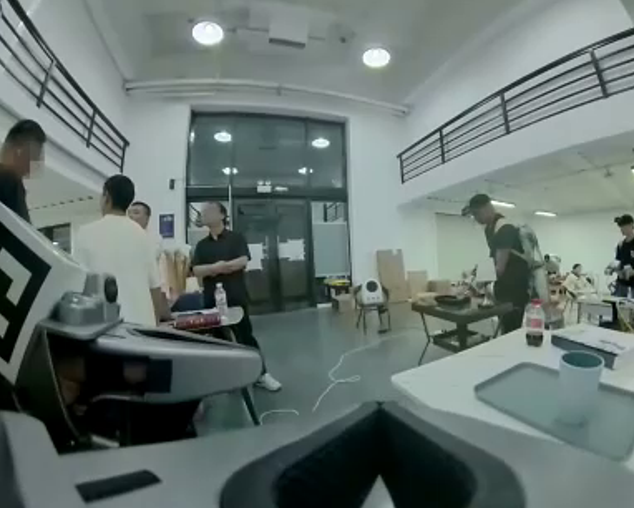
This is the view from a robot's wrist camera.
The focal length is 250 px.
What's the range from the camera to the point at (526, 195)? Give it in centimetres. 416.0 centimetres.
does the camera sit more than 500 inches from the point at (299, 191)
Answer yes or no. No.
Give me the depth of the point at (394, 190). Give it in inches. 234.1 inches.
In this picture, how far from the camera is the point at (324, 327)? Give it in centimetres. 393.8 centimetres.
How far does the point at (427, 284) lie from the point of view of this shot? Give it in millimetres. 5910 millimetres.
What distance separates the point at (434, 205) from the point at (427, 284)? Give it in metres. 2.098 metres.
